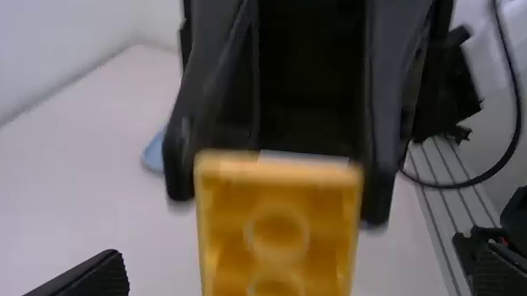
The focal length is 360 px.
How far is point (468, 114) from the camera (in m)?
0.251
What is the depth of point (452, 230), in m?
0.587
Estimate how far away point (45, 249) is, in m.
0.379
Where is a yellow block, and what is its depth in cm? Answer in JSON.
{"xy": [278, 219], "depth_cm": 7.3}
